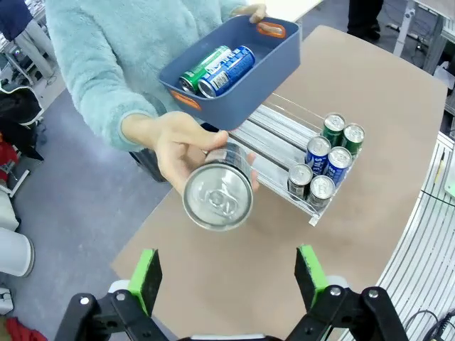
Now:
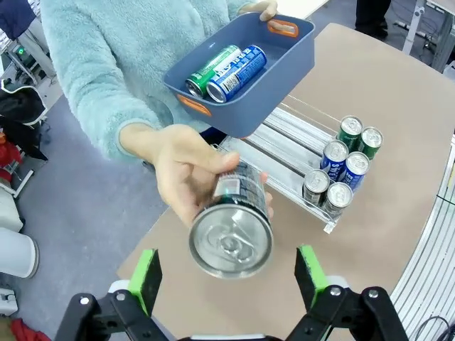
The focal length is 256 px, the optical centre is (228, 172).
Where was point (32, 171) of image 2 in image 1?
[28, 171]
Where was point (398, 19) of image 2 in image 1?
[391, 21]
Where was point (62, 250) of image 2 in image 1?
[58, 248]
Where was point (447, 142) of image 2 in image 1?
[433, 140]
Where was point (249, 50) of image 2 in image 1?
[238, 50]
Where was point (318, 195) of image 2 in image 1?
[302, 187]
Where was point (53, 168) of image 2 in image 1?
[49, 168]
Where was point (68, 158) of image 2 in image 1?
[64, 158]
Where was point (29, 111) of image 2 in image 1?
[26, 111]
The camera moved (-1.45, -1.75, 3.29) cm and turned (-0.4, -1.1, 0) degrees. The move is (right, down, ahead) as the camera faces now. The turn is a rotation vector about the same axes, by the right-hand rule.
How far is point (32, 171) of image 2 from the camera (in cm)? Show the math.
Match in image 1: (28, 171)
Lens distortion: too large to triangulate
Estimated depth ≈ 206.7 cm
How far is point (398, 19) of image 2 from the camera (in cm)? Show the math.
Match in image 1: (391, 21)
Lens distortion: too large to triangulate
Estimated depth ≈ 201.9 cm
